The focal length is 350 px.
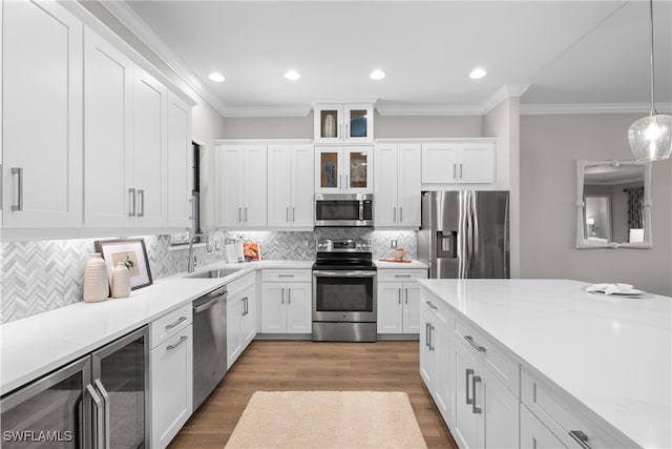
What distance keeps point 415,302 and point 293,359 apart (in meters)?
1.50

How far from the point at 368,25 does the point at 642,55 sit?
263 centimetres

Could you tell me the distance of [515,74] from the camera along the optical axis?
3.55 metres

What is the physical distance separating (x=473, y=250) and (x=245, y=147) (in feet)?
9.64

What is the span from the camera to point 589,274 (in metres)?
4.53

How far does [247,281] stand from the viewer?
3.61 metres

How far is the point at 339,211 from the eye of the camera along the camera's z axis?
4250 millimetres

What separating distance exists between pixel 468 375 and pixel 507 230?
247 centimetres

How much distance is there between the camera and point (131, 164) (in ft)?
6.88

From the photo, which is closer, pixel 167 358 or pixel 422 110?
pixel 167 358

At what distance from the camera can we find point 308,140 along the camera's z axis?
4293mm

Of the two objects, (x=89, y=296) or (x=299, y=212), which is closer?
(x=89, y=296)

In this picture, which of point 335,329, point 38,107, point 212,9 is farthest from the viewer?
point 335,329

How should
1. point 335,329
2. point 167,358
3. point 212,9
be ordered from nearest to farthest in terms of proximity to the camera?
1. point 167,358
2. point 212,9
3. point 335,329

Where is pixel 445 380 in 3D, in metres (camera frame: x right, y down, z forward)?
(0.69, 0.98, 2.19)

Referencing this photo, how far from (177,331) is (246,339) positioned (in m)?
1.61

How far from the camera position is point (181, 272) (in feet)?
10.9

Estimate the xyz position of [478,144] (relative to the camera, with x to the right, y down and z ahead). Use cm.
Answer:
(174, -98, 425)

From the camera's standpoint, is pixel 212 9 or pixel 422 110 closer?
pixel 212 9

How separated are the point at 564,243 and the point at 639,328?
11.6 feet

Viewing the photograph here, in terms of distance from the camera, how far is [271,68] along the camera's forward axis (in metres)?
3.39

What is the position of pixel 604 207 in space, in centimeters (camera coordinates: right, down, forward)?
(345, -22, 446)

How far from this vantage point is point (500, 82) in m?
3.76
